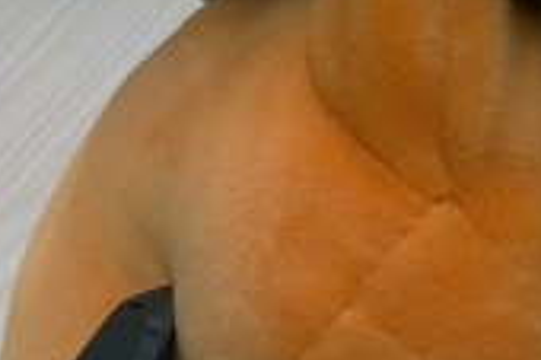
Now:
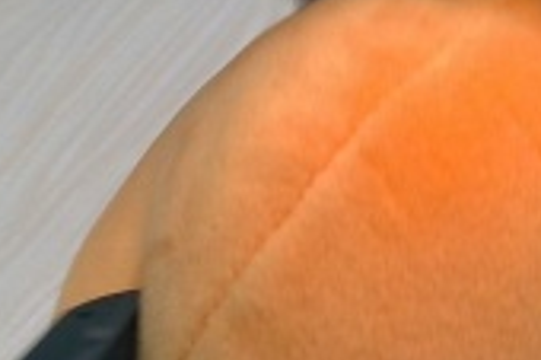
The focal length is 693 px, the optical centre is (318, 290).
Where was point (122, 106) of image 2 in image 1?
[17, 164]
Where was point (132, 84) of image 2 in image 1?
[29, 140]
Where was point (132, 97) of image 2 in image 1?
[28, 154]
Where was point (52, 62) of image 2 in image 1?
out of view
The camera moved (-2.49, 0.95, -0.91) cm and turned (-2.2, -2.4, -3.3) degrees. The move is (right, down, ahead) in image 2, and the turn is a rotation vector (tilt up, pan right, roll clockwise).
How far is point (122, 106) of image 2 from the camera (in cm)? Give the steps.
In image 1: (17, 164)
Lens distortion: small
With the camera's turn undone = (17, 164) rotated by (2.2, 2.4, 3.3) degrees = (57, 122)
Shift in x = 57 - 122 = -65 px
Pixels from centre = 57 - 318 = -261 px
Depth = (focal length · move right - pixels from centre · move ahead) / shift = (693 · (-2.49) - (-261) · (-0.91)) / (-65) = (-1725.57 - 237.51) / (-65) = -1963.08 / (-65) = 30.2 cm
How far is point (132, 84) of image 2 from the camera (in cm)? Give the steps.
In image 1: (29, 140)
Lens distortion: small
With the camera's turn undone = (29, 140) rotated by (2.2, 2.4, 3.3) degrees = (70, 99)
Shift in x = 70 - 132 = -62 px
Pixels from centre = 70 - 318 = -248 px
Depth = (focal length · move right - pixels from centre · move ahead) / shift = (693 · (-2.49) - (-248) · (-0.91)) / (-62) = (-1725.57 - 225.68) / (-62) = -1951.25 / (-62) = 31.5 cm
